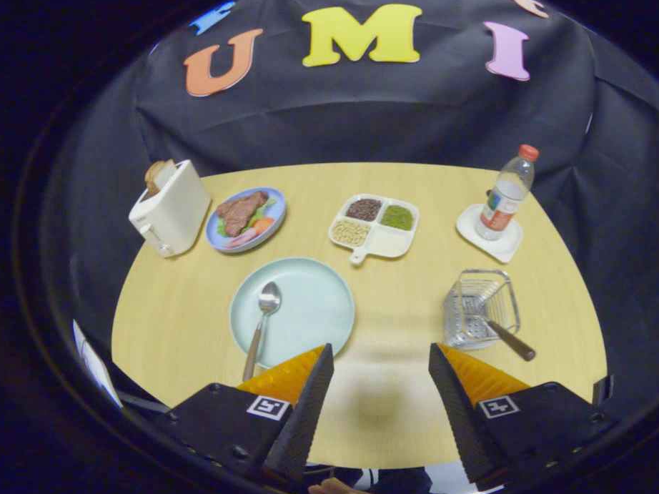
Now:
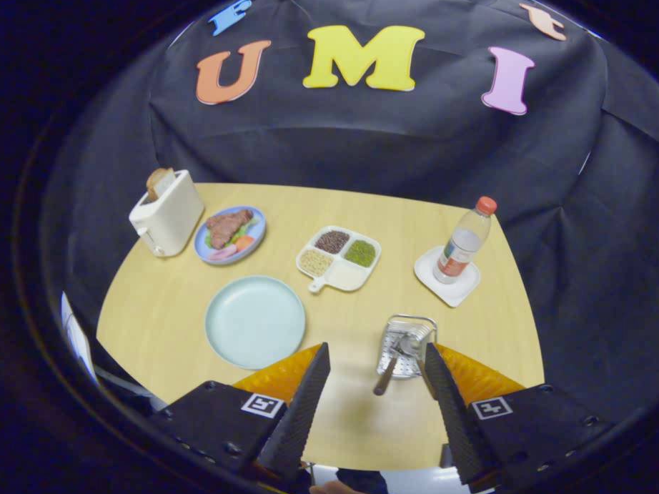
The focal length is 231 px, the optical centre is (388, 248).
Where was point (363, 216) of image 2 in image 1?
[390, 183]
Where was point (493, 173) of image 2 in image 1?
[506, 136]
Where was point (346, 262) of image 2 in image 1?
[385, 228]
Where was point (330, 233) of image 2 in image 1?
[360, 201]
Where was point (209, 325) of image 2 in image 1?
[235, 322]
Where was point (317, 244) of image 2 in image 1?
[348, 213]
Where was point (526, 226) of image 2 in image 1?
[544, 185]
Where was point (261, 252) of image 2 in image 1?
[284, 232]
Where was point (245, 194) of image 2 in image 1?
[254, 179]
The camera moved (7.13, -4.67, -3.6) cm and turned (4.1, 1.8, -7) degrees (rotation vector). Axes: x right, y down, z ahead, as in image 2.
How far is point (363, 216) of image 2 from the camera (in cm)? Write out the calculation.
Match in image 1: (390, 183)
Lens distortion: too large to triangulate
Depth ~ 61.2 cm
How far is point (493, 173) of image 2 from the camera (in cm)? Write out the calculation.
Match in image 1: (506, 136)
Lens distortion: too large to triangulate
Depth ~ 70.8 cm
